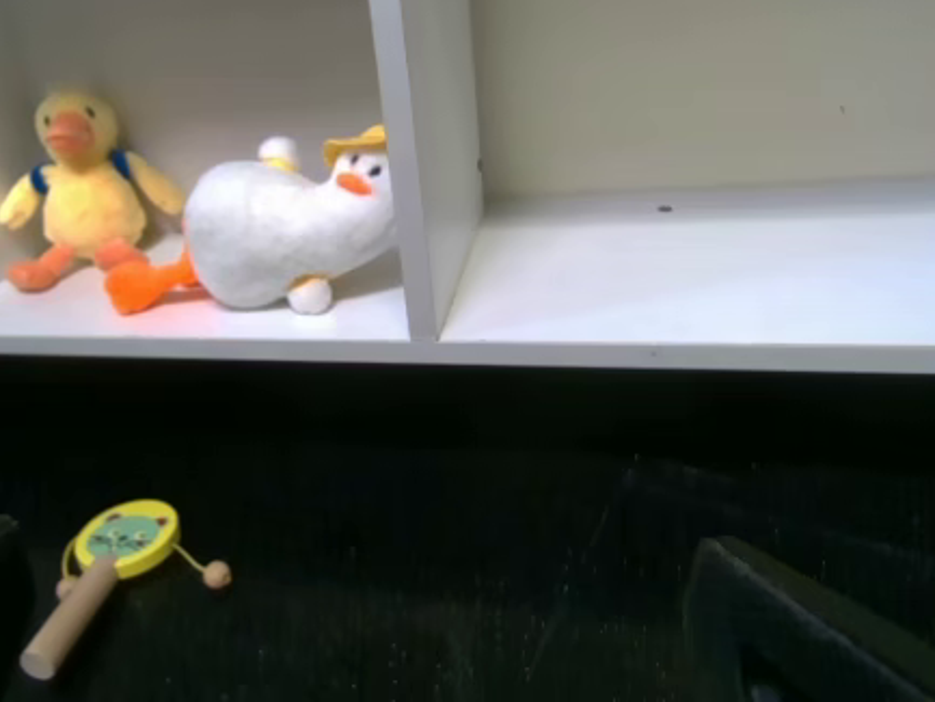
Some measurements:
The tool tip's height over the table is 17.8 centimeters.
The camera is 25.1 centimeters above the table.
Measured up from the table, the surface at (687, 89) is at 15.0 centimeters.
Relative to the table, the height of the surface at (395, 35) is 22.2 centimeters.
